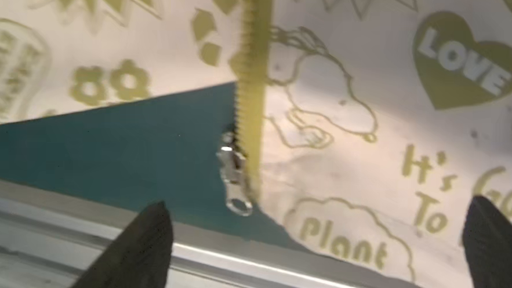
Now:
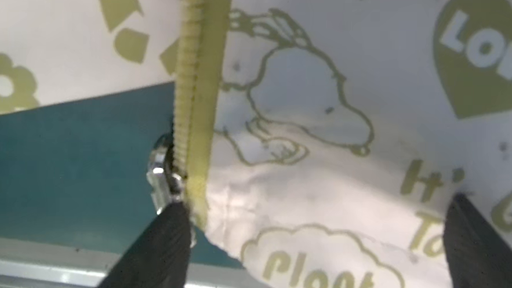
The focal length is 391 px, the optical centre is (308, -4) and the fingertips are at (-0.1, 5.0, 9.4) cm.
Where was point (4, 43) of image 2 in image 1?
[131, 52]
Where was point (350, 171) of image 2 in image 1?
[363, 155]
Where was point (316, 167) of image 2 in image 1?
[338, 151]
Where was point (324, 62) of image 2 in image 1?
[337, 66]
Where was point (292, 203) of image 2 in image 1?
[321, 179]
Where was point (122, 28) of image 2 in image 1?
[205, 41]
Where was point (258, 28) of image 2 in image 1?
[291, 40]
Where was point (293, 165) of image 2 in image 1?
[321, 149]
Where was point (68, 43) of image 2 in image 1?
[170, 52]
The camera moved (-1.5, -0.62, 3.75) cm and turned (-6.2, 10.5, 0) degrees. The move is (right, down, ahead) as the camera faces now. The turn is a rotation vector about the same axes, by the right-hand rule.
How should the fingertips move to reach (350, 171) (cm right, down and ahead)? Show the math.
In image 1: (363, 155)
Lens distortion: small
With the camera's turn undone = (363, 155) rotated by (6.2, -10.5, 0) degrees = (290, 106)
Disparity in y = 106 - 171 = -65 px
Pixels from centre = 106 - (-4) = 110 px
Depth = (focal length × move down - pixels from centre × move ahead) / disparity = (391 × (-0.62) - 110 × 3.75) / (-65) = (-242.42 - 412.5) / (-65) = -654.92 / (-65) = 10.1 cm
Right of the camera ≈ 1.1 cm
Down from the camera ≈ 4.3 cm
From the fingertips = (right, down, depth) - fingertips = (1.1, 4.3, 10.1) - (-0.1, 5.0, 9.4) = (1.2, -0.7, 0.7) cm
Is that point where the fingertips would close? maybe
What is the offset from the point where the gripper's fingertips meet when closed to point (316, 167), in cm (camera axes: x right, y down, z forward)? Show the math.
In image 1: (338, 151)
Lens distortion: small
With the camera's turn undone = (338, 151) rotated by (6.2, -10.5, 0) degrees = (266, 104)
Disparity in y = 104 - 167 = -63 px
Pixels from centre = 104 - (-4) = 108 px
Depth = (focal length × move down - pixels from centre × move ahead) / disparity = (391 × (-0.62) - 108 × 3.75) / (-63) = (-242.42 - 405) / (-63) = -647.42 / (-63) = 10.3 cm
Right of the camera ≈ 0.2 cm
Down from the camera ≈ 4.2 cm
From the fingertips = (right, down, depth) - fingertips = (0.2, 4.2, 10.3) - (-0.1, 5.0, 9.4) = (0.3, -0.8, 0.9) cm
Is that point where the fingertips would close? maybe
